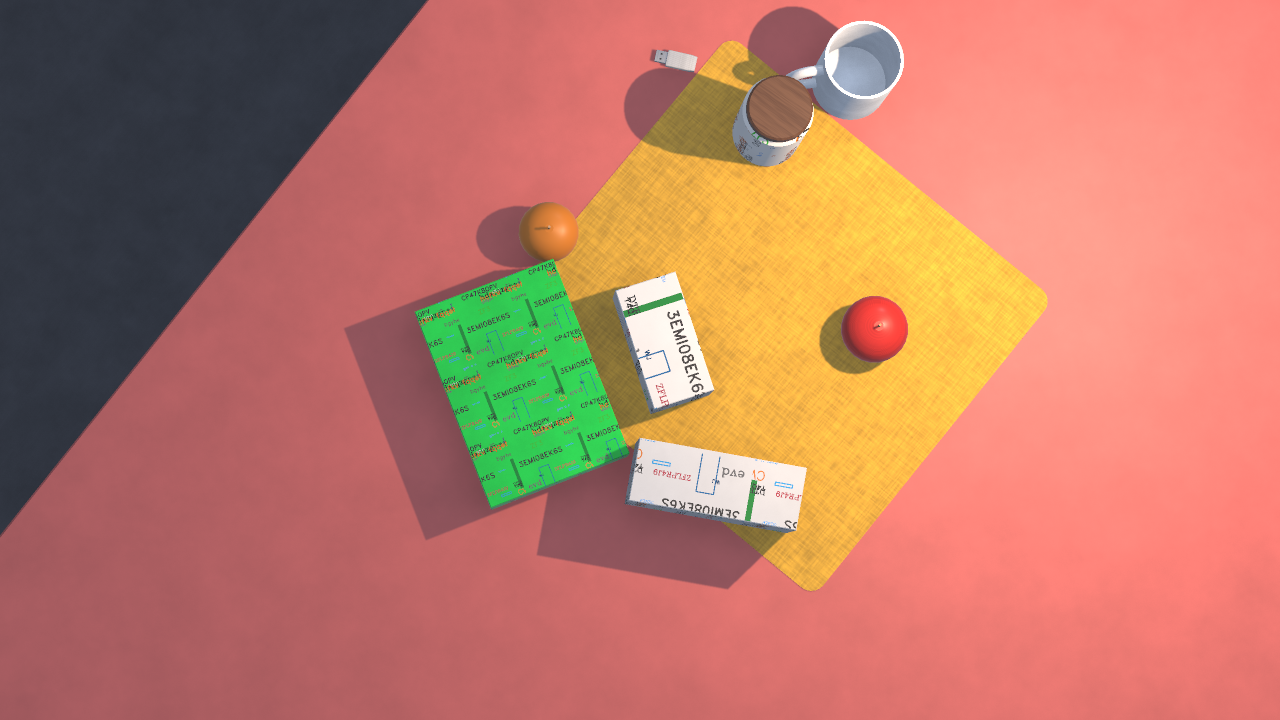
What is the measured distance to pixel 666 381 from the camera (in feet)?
8.420

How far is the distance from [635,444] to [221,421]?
1.364ft

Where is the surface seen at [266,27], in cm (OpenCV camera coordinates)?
(-49.4, -43.9, 343.9)

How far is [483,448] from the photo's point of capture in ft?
8.405

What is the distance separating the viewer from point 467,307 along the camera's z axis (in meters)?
2.574

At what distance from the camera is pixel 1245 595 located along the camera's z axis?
2645mm

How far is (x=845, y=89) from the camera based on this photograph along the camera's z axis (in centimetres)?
266.9

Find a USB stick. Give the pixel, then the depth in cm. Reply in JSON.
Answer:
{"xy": [676, 60], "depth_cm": 265.9}

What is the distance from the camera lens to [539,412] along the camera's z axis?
2568 millimetres

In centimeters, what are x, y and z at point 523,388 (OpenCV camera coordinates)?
(-11.5, 2.8, 256.9)

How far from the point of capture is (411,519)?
8.563 feet

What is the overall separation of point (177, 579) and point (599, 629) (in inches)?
16.68

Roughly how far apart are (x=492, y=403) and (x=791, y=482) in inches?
11.98

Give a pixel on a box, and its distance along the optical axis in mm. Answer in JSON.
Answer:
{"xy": [715, 485], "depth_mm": 2534}

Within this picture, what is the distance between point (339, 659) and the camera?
259.4 centimetres

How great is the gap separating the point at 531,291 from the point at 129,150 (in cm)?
102.9
